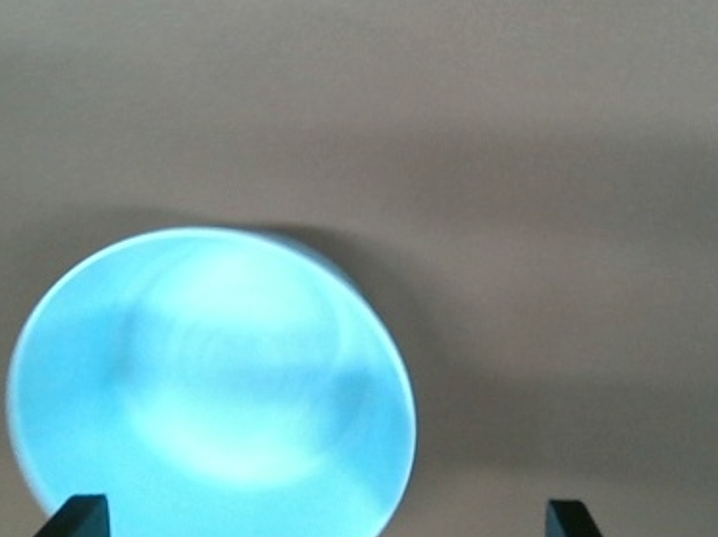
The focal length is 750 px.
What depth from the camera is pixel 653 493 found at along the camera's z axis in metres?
0.26

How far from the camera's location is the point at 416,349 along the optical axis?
253mm

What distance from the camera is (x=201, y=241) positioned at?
0.24m

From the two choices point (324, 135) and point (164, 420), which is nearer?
point (324, 135)

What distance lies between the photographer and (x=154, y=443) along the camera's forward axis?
0.863ft

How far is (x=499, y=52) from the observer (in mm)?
224

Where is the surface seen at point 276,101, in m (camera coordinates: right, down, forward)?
(-0.026, -0.053, 0.233)

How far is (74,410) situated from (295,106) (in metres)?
0.12

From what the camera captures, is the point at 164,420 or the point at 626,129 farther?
the point at 164,420

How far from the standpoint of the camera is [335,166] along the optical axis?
237 millimetres

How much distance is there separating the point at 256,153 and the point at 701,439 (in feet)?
0.59

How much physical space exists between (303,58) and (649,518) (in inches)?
7.84

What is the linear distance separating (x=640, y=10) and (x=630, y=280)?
84 millimetres

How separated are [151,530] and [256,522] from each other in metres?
0.03

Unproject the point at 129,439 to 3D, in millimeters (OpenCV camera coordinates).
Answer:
(-78, 58, 257)

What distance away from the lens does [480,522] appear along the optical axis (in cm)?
27.0

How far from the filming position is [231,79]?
0.23 m

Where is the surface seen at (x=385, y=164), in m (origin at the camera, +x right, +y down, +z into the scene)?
(0.009, -0.033, 0.236)

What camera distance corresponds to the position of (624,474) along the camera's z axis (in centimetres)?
26.0

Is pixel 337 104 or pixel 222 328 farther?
pixel 222 328
